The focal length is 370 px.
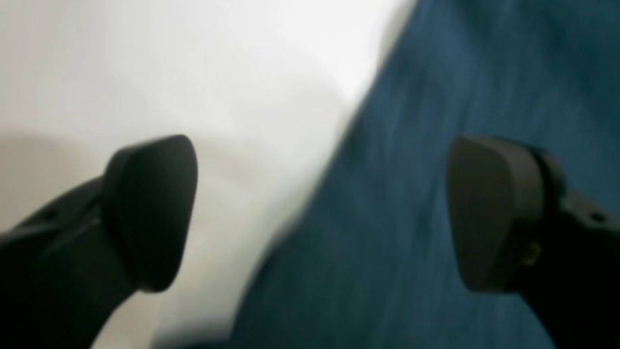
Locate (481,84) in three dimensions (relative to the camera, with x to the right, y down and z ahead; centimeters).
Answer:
(8.6, -4.5, 17.8)

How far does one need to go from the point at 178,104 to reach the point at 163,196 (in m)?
0.095

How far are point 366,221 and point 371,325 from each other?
0.150 feet

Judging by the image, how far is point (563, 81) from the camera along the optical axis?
0.591ft

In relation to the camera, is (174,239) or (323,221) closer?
(174,239)

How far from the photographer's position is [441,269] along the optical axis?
164 mm

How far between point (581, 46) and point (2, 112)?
11.19 inches

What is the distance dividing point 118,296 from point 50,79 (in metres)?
0.143

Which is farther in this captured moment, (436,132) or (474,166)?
(436,132)

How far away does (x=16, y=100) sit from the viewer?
0.574 feet

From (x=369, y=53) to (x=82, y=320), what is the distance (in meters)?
0.157

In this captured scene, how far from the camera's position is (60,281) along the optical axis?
0.216 ft

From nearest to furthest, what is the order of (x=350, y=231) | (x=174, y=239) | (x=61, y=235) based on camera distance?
1. (x=61, y=235)
2. (x=174, y=239)
3. (x=350, y=231)

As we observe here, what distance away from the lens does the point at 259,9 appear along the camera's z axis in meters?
0.183

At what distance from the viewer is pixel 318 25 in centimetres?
18.2

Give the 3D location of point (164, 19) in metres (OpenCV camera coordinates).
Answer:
(-0.070, -0.075, 0.182)

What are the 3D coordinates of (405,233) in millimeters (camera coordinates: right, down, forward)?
(44, 27, 166)

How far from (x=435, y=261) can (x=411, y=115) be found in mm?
69

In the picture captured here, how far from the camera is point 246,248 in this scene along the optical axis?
0.166 meters

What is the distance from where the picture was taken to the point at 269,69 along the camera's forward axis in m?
0.178

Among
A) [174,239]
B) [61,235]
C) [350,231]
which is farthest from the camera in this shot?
[350,231]

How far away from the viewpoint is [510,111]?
17.7 cm

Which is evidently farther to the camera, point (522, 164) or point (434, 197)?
point (434, 197)
